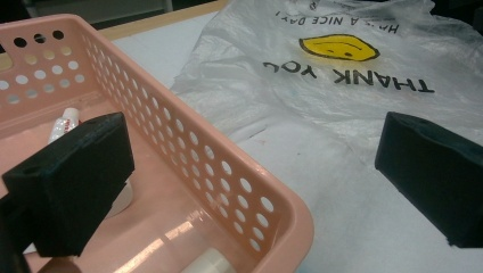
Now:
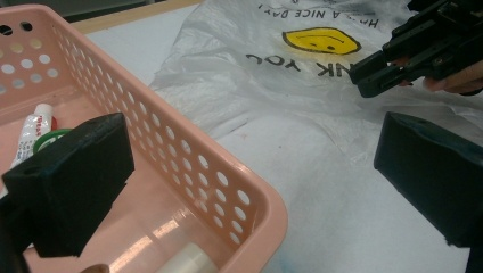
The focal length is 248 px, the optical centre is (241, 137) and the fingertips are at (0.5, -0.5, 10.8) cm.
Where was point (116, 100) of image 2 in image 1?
[140, 105]
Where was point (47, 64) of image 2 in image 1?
[75, 70]
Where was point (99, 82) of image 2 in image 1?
[124, 87]
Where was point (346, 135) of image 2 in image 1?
[365, 144]
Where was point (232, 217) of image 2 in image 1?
[254, 224]
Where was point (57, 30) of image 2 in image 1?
[86, 37]
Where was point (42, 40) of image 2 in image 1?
[72, 47]
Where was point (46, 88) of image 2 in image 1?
[73, 92]
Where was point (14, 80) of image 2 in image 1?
[45, 84]
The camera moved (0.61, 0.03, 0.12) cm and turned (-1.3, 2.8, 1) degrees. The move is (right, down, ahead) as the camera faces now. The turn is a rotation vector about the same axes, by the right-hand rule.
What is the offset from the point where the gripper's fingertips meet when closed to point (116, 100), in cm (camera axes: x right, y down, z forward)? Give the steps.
Same point in image 1: (140, 105)
Lens distortion: small
Without the rotation = (140, 105) rotated by (1.3, -2.8, -1) degrees = (125, 100)
Parallax in x = 125 - 116 = 9 px, too small to triangulate
Depth ~ 19.3 cm
Right of the camera = (x - centre x) * depth / focal length = (116 - 241) * 19.3 / 248 = -9.7 cm
Down from the camera = (y - centre y) * depth / focal length = (100 - 137) * 19.3 / 248 = -2.9 cm
From the fingertips = (right, down, depth) - fingertips = (-9.7, -2.9, 19.3) - (0.5, -0.5, 10.8) = (-10.2, -2.4, 8.5) cm
Between the fingers? no
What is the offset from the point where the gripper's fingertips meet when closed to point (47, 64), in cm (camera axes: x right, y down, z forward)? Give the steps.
Same point in image 1: (75, 70)
Lens distortion: small
Without the rotation = (75, 70) rotated by (1.3, -2.8, -1) degrees = (54, 65)
Parallax in x = 54 - 47 = 7 px, too small to triangulate
Depth ~ 24.7 cm
Right of the camera ~ -19.6 cm
Down from the camera ~ -7.3 cm
From the fingertips = (right, down, depth) - fingertips = (-19.6, -7.3, 24.7) - (0.5, -0.5, 10.8) = (-20.1, -6.8, 13.9) cm
Between the fingers? no
